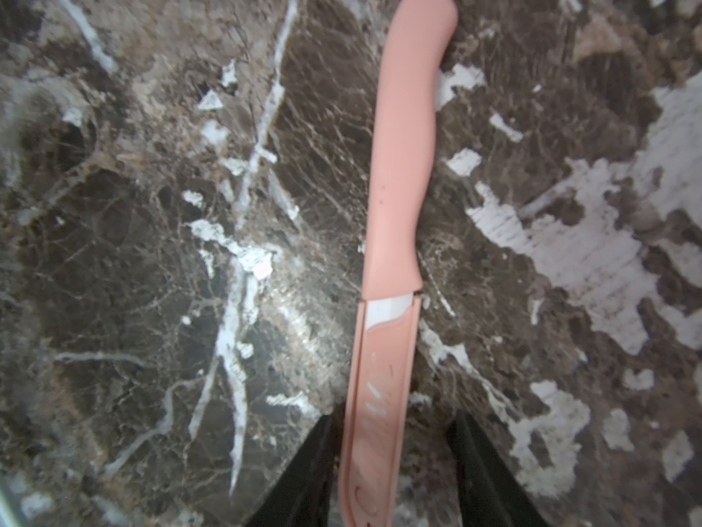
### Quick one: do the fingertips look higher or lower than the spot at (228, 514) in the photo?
In the photo, the fingertips appear higher than the spot at (228, 514).

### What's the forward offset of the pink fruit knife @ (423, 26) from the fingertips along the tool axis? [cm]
Estimated 4.3 centimeters.

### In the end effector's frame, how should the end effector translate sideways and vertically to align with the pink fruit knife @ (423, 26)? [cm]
Shift 0.8 centimeters right and 10.7 centimeters up.

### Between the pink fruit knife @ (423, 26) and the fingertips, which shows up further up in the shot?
The pink fruit knife @ (423, 26) is further up in the shot.

